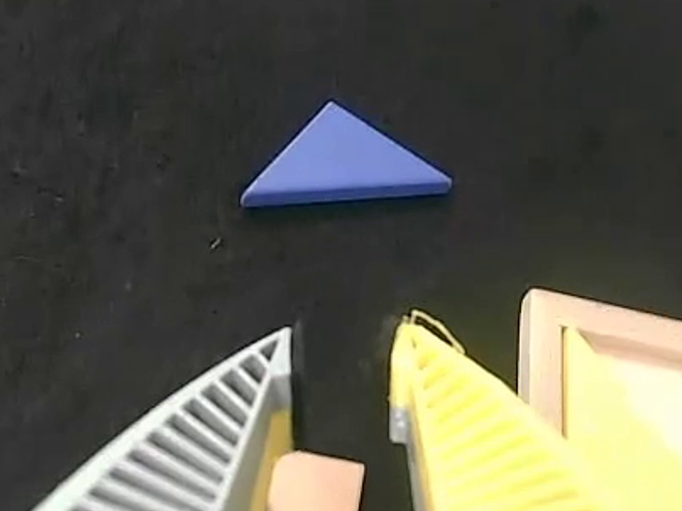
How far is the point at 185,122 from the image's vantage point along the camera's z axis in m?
0.247

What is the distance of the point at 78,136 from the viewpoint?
0.238 meters

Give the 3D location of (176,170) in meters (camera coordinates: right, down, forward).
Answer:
(-0.051, -0.027, 0.238)

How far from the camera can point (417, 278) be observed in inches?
9.20

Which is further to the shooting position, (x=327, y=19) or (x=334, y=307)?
(x=327, y=19)

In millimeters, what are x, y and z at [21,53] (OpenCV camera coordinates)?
(-104, -66, 250)

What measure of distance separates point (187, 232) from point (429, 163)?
0.083m

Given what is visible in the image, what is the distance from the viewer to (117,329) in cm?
21.0

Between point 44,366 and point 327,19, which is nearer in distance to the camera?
point 44,366

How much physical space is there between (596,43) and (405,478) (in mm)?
192

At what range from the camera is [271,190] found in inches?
9.11

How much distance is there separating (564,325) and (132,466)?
165 mm

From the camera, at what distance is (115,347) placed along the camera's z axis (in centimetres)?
20.8

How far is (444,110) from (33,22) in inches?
5.61

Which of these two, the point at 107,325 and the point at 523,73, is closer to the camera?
the point at 107,325

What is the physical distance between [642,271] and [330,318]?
0.348 feet

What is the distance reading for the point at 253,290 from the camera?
223 mm

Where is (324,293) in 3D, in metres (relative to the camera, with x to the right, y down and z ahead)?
(-0.005, 0.011, 0.226)

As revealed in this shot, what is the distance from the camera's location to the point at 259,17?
27.5 cm

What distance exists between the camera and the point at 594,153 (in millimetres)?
271
